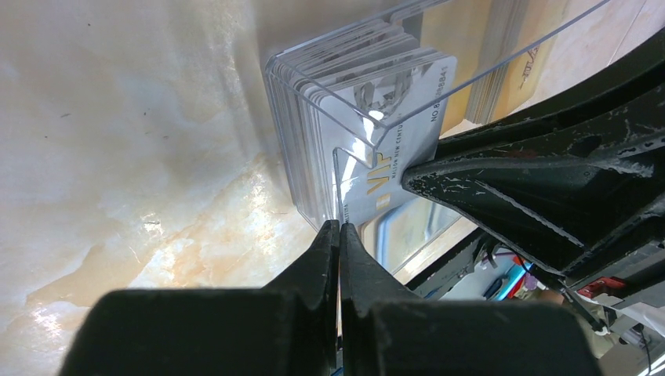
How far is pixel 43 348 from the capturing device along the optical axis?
13.5 cm

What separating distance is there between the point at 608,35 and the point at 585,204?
37.7 centimetres

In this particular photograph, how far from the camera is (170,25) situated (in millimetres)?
100

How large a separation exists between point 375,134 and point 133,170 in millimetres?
89

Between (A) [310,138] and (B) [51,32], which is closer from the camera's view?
(B) [51,32]

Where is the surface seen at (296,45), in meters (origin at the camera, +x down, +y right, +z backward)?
(-0.056, -0.016, -0.132)

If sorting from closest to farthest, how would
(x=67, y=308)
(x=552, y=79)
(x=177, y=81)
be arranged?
(x=177, y=81) < (x=67, y=308) < (x=552, y=79)

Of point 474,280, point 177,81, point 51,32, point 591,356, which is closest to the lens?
point 591,356

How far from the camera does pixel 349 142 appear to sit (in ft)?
0.433

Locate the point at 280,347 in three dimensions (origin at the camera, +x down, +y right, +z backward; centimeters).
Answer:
(1.5, -0.5, -3.1)

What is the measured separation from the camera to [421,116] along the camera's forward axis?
14.3cm

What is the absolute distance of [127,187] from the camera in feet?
0.393

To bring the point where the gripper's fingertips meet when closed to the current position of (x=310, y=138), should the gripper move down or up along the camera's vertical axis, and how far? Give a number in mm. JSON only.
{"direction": "up", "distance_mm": 38}

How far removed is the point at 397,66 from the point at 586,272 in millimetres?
108

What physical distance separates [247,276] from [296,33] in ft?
0.440

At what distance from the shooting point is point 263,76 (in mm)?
130

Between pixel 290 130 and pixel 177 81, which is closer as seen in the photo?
pixel 177 81

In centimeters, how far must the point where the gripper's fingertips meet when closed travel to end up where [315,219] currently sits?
2.4

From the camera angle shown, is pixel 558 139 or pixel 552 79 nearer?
pixel 558 139

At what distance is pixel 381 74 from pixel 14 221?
12.7 cm

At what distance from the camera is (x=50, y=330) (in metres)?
0.132

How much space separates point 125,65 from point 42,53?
0.72 inches

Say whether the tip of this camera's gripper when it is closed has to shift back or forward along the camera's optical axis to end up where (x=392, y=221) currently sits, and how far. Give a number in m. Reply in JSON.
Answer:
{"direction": "forward", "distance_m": 0.108}

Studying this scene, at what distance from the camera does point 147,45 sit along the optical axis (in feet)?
0.326

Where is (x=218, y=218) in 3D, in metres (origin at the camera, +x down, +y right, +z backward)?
(0.014, -0.055, -0.157)

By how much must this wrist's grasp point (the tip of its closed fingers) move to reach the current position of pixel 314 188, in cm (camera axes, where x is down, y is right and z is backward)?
(-1.9, -1.0, -0.1)

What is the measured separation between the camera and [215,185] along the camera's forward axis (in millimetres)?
145
